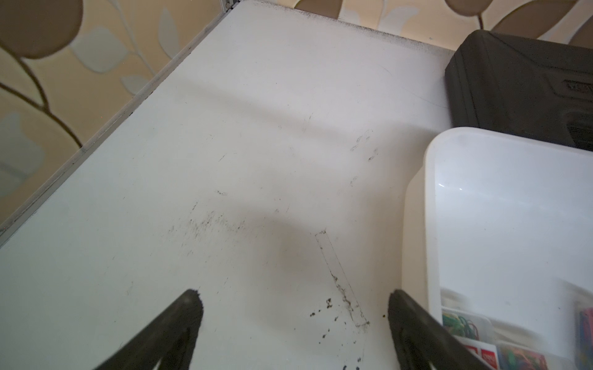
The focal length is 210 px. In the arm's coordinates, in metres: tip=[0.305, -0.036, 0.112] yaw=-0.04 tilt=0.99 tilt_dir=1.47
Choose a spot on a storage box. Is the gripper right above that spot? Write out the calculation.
Storage box: pixel (481, 208)
Going straight down, the gripper lands at: (286, 305)
Offset right in the image ≈ 0.211 m
Offset up in the image ≈ 0.085 m
Image right, in the arm's axes = (cos(yaw), sin(yaw)) = (cos(-0.04), sin(-0.04)) = (0.999, -0.040)
Image up, in the arm's axes = (-sin(yaw), cos(yaw)) = (0.040, 0.999)
Move = offset right × image right + offset up × image up = 0.211 × (0.999, -0.040) + 0.085 × (0.040, 0.999) = (0.214, 0.076) m
New position = tip + move = (0.305, -0.036) + (0.214, 0.076) = (0.519, 0.040) m
Length of the move = √(0.214² + 0.076²) = 0.227 m
Lined up (within 0.02 m)? 0.227 ≥ 0.02, so no
